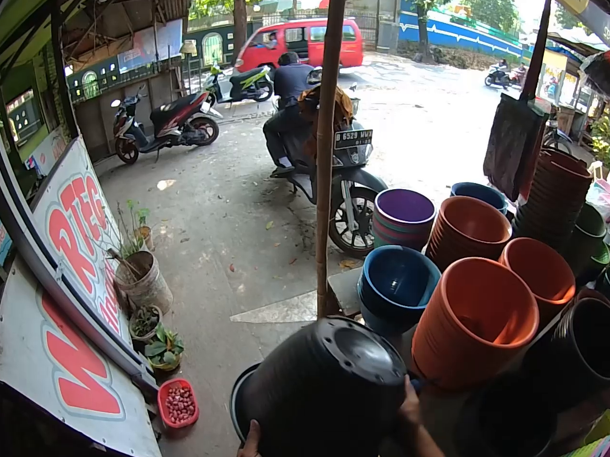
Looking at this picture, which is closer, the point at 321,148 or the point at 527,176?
the point at 527,176

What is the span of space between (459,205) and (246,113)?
4.854 meters

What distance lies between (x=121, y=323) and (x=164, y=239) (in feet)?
3.424

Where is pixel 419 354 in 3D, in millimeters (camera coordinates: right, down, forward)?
(332, 372, 769)

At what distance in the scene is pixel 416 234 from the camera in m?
1.182

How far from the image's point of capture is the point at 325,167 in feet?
3.022

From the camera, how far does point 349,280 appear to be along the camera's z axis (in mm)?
1305

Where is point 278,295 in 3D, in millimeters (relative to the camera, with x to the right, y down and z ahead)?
(-177, 431, 1886)

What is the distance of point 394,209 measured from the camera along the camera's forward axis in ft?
3.845

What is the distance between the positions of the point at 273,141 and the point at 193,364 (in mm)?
1807

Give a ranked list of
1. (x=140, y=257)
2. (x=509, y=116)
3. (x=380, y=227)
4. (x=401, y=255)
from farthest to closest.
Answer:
(x=140, y=257), (x=380, y=227), (x=401, y=255), (x=509, y=116)

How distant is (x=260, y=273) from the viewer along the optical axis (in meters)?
2.044

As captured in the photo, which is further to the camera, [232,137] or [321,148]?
[232,137]

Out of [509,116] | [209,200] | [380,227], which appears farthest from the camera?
[209,200]

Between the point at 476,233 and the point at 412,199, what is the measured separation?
308mm

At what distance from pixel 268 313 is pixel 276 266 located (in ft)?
1.308

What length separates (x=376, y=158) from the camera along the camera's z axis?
11.333 ft

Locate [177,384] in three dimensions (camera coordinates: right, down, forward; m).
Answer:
(-0.723, 0.807, 1.327)

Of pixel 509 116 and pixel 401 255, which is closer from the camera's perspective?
pixel 509 116

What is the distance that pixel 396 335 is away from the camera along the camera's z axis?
1.094 m

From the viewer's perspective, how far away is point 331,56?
66.8 centimetres

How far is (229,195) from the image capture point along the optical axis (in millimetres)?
2795

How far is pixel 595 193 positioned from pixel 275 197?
3.210 meters
